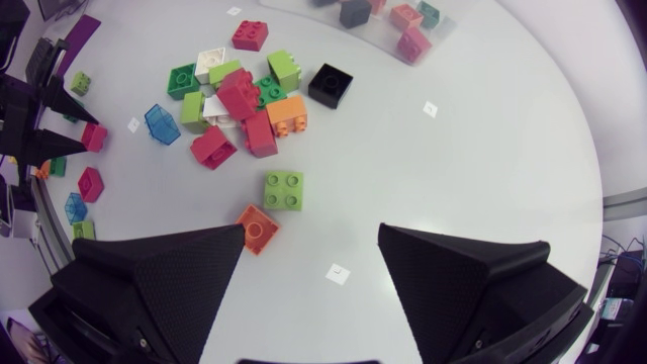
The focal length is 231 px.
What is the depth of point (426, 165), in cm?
21.3
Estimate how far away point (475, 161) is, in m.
0.216
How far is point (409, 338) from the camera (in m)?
0.178
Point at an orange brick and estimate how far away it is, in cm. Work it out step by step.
Position in the image: (257, 230)
Edges: (238, 216), (268, 242)
Size in pixels = √((268 − 238)² + (242 − 216)²) = 40 px
True size ≈ 3.2 cm
Depth = focal length × true size ÷ size in pixels = 231 × 3.2 ÷ 40 = 18.5 cm
